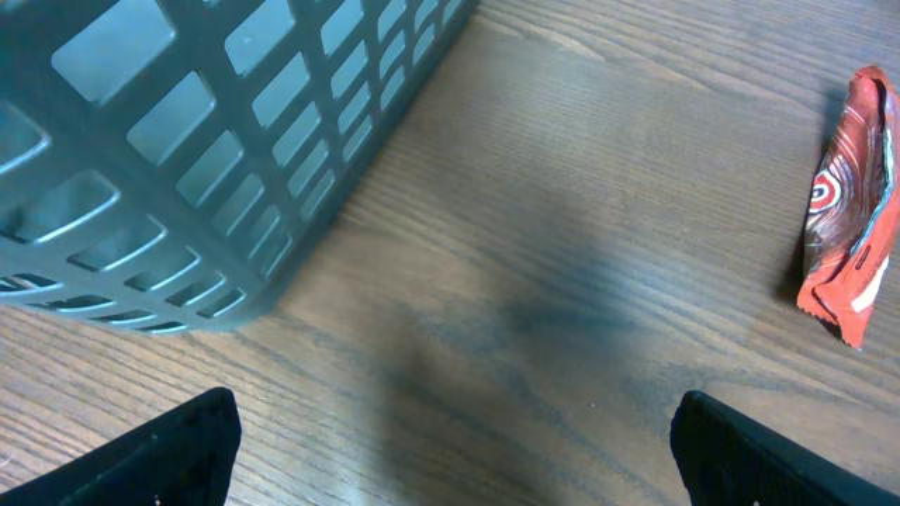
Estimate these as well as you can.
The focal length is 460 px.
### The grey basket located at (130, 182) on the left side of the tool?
Yes

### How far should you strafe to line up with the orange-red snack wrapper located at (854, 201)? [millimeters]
The arm's lateral step to align the jaws with the orange-red snack wrapper located at (854, 201) is 215mm to the right.

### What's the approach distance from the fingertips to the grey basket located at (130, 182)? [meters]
Counting only the direction the gripper points, the grey basket located at (130, 182) is ahead of the jaw tips by 0.033m.

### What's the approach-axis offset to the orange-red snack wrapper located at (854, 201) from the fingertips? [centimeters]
The approach-axis offset between the TCP and the orange-red snack wrapper located at (854, 201) is 15.9cm.

